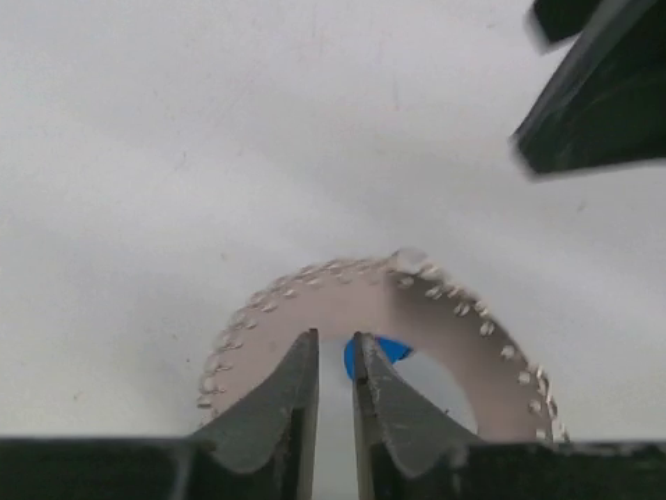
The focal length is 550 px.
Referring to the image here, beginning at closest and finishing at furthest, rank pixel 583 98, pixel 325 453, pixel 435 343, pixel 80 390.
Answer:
pixel 583 98 → pixel 435 343 → pixel 325 453 → pixel 80 390

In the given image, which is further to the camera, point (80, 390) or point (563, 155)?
point (80, 390)

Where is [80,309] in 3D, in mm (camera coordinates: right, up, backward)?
(-142, -34, -305)

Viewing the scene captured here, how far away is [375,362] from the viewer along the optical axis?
119mm

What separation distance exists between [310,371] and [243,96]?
29.8cm

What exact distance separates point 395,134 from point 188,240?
14.6 cm

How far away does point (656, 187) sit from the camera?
323 millimetres

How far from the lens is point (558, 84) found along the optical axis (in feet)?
0.38

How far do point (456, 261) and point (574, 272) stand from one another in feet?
0.21

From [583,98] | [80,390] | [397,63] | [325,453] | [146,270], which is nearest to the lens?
[583,98]

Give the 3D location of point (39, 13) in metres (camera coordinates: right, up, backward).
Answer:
(-0.227, 0.183, -0.430)

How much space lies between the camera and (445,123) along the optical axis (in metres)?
0.36

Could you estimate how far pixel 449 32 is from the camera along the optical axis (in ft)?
1.30

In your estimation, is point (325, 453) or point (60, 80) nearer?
point (325, 453)

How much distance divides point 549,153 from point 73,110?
1.143ft

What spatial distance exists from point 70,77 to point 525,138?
36.7cm

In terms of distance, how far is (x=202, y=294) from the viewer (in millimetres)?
306

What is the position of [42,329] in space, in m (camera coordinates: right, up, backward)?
(-0.161, -0.044, -0.300)

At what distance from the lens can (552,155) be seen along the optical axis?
0.416ft

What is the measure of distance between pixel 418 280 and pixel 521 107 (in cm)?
20.1

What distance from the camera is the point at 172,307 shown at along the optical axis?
0.30 m

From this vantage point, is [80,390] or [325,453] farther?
[80,390]

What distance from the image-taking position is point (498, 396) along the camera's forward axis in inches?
8.28
